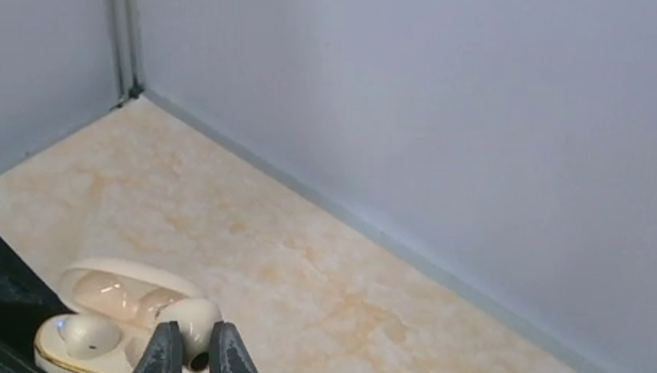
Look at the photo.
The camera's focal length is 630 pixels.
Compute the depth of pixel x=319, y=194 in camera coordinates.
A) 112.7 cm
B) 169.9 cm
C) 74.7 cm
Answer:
C
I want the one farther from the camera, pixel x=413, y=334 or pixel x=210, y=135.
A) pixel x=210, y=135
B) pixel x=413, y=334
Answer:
A
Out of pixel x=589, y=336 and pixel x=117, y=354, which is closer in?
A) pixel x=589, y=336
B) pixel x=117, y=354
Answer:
B
